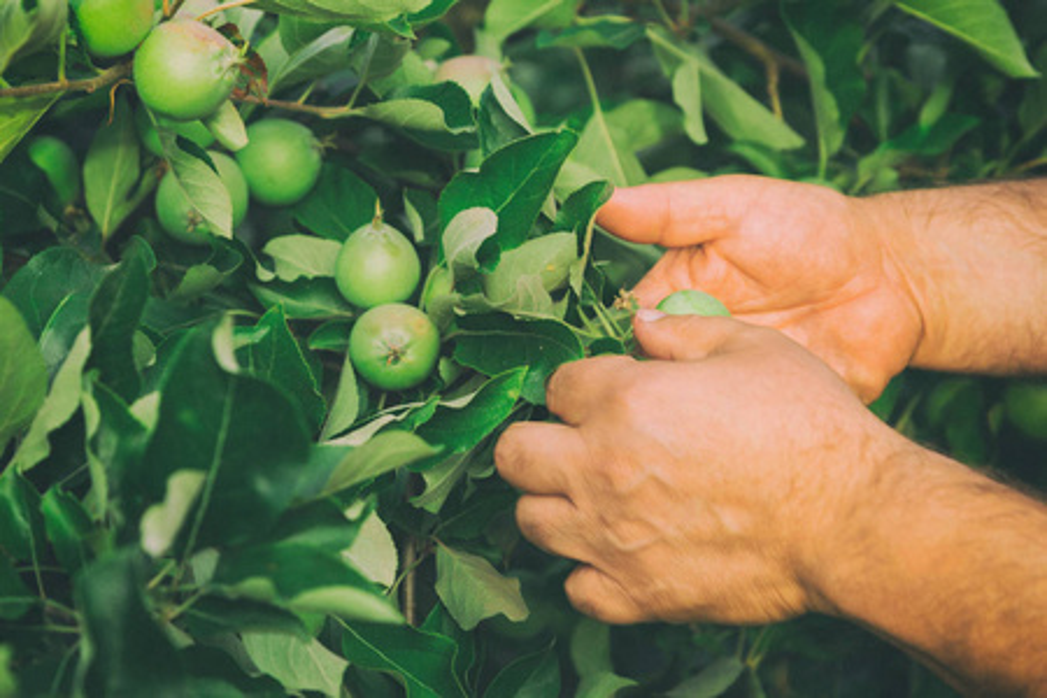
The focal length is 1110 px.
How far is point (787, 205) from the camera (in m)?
0.55
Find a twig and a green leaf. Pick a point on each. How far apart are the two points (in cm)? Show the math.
Twig: pixel (296, 105), depth: about 46.3 cm
Green leaf: pixel (222, 445), depth: about 32.0 cm
Offset across the image: about 13.0 cm
Depth offset = 46.3 - 32.0 = 14.3 cm
Total distance = sqrt(offset across the image^2 + depth offset^2) = sqrt(13.0^2 + 14.3^2) = 19.3 cm
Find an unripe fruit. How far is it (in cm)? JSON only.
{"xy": [184, 70], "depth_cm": 37.8}
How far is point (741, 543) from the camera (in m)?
0.45
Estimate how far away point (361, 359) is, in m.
0.42
